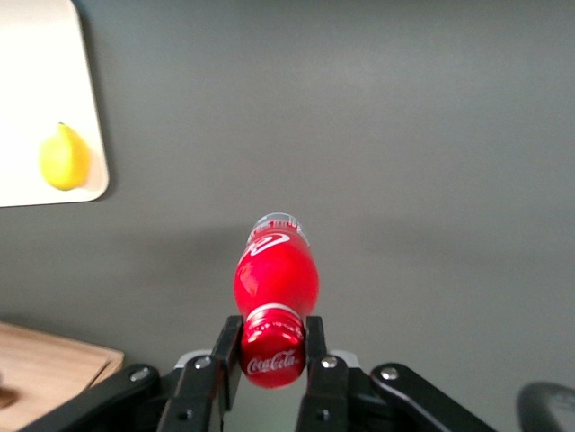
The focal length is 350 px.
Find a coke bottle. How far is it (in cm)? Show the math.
Position in the image: (276, 281)
Edges: (235, 300), (316, 300)
Size in the image = 316 − 235 = 81 px
Physical size ≈ 4.2 cm
Depth = focal length × physical size ÷ size in the image = 350 × 4.2 ÷ 81 = 18.1 cm
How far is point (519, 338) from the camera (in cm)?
55.6
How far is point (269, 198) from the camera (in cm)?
48.9
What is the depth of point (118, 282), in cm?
50.8
